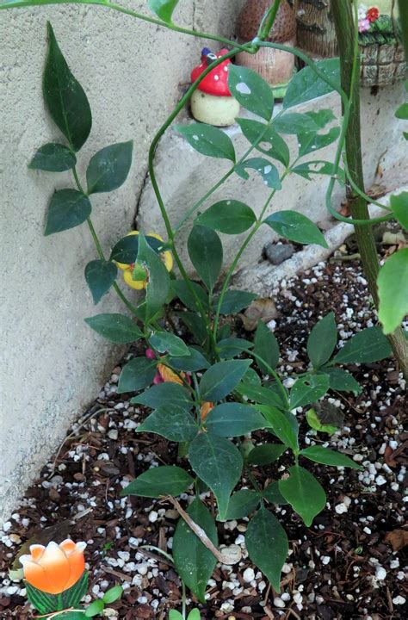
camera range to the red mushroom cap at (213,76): 35 inches.
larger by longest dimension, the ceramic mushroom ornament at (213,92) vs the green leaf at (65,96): The green leaf.
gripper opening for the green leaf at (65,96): 1 inch.
